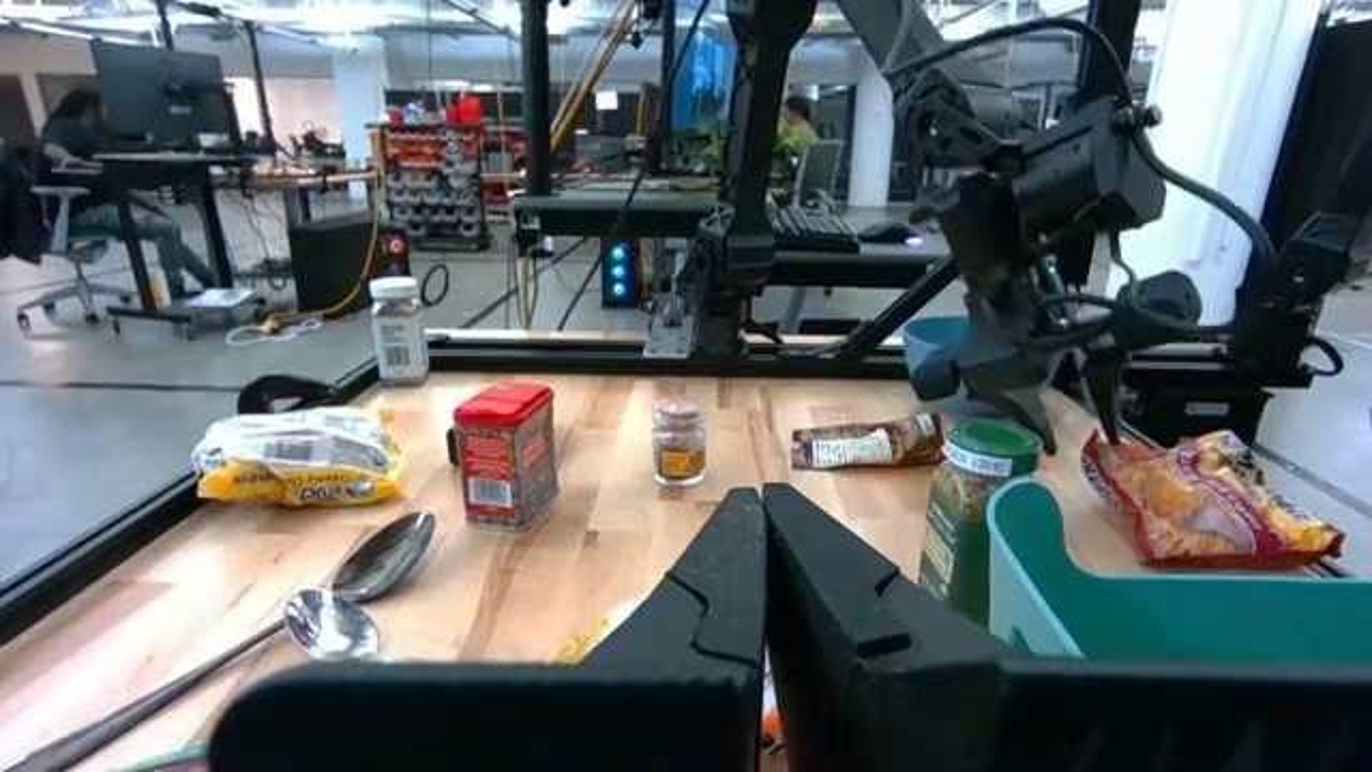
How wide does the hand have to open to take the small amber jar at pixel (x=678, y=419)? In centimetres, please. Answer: 4.0cm
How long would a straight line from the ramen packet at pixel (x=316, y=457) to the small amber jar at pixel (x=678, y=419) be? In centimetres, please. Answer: 25.4cm
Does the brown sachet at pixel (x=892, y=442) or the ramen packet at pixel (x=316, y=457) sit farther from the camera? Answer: The brown sachet
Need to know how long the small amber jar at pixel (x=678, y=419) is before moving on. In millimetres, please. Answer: 66mm
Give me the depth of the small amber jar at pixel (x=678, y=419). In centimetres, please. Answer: 50.9cm
